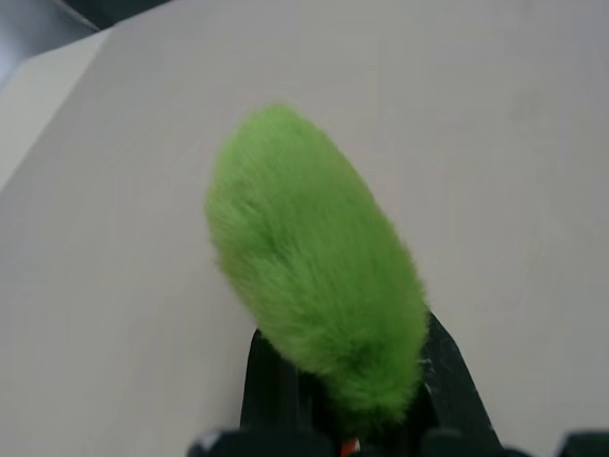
Q1. the point at (275, 224) vs the point at (400, 118), which is further away
A1. point at (400, 118)

Q2. Is the point at (115, 299) nearer to the point the photo was taken from than the point at (452, 167)? Yes or no?
A2. No

Q3. Can you tell me whether the point at (495, 121) or the point at (256, 444) is closer to the camera?
A3. point at (256, 444)

Q4. What's the range from the camera to the point at (372, 417)? Answer in centimetres. Roughly is fine. Digits only.
A4. 6

Q5. Taking depth into account, what's the distance between the point at (256, 444) and the point at (495, 121)? Answer in centimetres. Roughly is fine. Digits only.
A5. 21

Q6. Tell me how far it is between the point at (452, 167) and the point at (400, 118). Answer in centimetres. Roughly is fine. Digits only.
A6. 5

